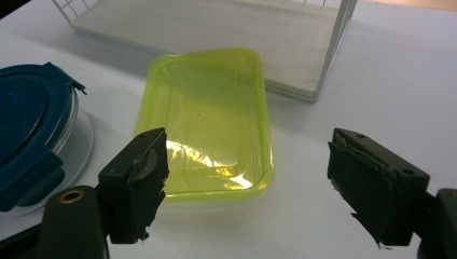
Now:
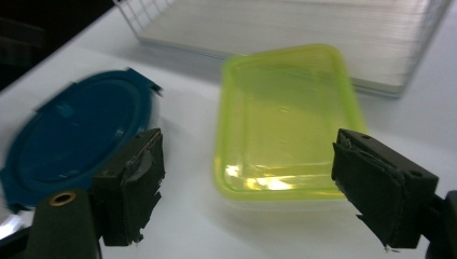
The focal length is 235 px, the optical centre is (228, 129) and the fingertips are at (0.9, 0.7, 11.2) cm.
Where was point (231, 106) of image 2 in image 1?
[152, 106]
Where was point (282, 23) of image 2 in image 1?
[219, 22]
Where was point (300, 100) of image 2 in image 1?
[220, 102]
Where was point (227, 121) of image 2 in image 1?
[147, 122]
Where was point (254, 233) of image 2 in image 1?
[175, 234]
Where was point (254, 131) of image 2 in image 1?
[175, 131]
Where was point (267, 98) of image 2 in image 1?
[190, 99]
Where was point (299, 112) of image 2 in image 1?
[218, 114]
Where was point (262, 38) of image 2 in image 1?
[198, 36]
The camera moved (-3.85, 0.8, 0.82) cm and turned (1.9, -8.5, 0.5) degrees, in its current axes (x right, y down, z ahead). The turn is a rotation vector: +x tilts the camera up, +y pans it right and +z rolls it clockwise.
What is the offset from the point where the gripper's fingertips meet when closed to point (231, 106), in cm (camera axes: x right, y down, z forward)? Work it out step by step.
Match in image 1: (152, 106)
Lens distortion: small
Corrected for the turn = (152, 106) rotated by (-1.9, 8.5, -0.5) degrees = (189, 115)
Shift in x = 189 − 231 = -42 px
Pixels from centre = 189 − 228 = -39 px
Depth = (focal length × move right − pixels from centre × move ahead) ÷ shift = (235 × (-3.85) − (-39) × 0.82) ÷ (-42) = (-904.75 − (-31.98)) ÷ (-42) = -872.77 ÷ (-42) = 20.8 cm
Right of the camera = (x − centre x) × depth ÷ focal length = (231 − 228) × 20.8 ÷ 235 = 0.3 cm
Down from the camera = (y − centre y) × depth ÷ focal length = (106 − 129) × 20.8 ÷ 235 = -2.0 cm
From the fingertips = (right, down, depth) − fingertips = (0.3, -2.0, 20.8) − (0.9, 0.7, 11.2) = (-0.6, -2.7, 9.6) cm
If I closed now, would that point be between the fingertips? no
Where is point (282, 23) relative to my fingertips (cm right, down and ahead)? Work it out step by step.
Match in image 1: (219, 22)
Lens distortion: small
Corrected for the turn = (219, 22) rotated by (-1.9, 8.5, -0.5) degrees = (253, 31)
Shift in x = 253 − 282 = -29 px
Pixels from centre = 253 − 228 = 25 px
Depth = (focal length × move right − pixels from centre × move ahead) ÷ shift = (235 × (-3.85) − 25 × 0.82) ÷ (-29) = (-904.75 − 20.5) ÷ (-29) = -925.25 ÷ (-29) = 31.9 cm
Right of the camera ≈ 7.5 cm
Down from the camera ≈ -14.5 cm
From the fingertips = (right, down, depth) − fingertips = (7.5, -14.5, 31.9) − (0.9, 0.7, 11.2) = (6.6, -15.2, 20.7) cm
If I closed now, would that point be between the fingertips? no
